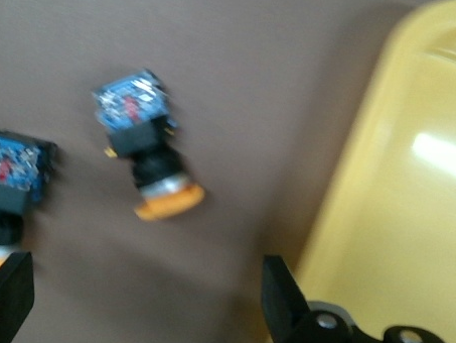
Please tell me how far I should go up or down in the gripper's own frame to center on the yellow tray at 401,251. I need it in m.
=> Down: 0.025 metres.
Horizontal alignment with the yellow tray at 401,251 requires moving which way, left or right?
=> Right.
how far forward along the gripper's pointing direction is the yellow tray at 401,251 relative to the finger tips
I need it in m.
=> 0.062 metres.
